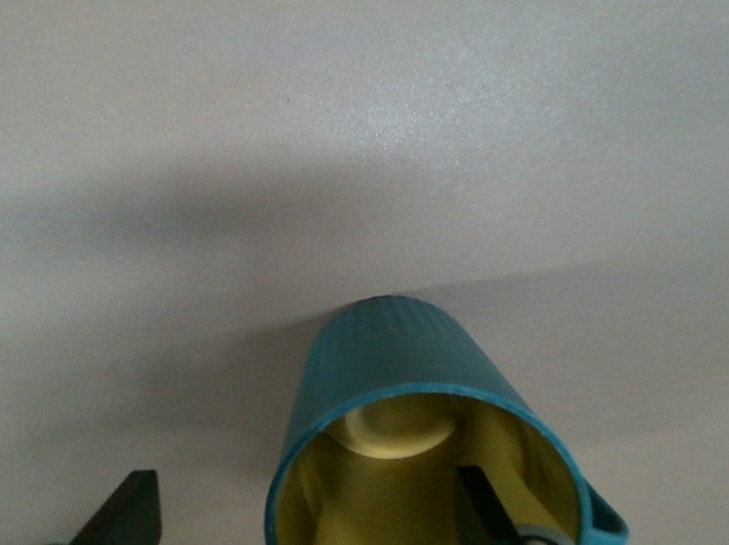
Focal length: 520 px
By how much, and which way, is the teal cup at column 383, row 520 off to the side of the gripper? Tell me briefly.
Answer:
Looks like 25 mm to the right.
In the wrist image, what vertical offset does the teal cup at column 383, row 520 have from the end effector's pointing axis? Answer in a sentence.
Answer:
I'd say 26 mm down.
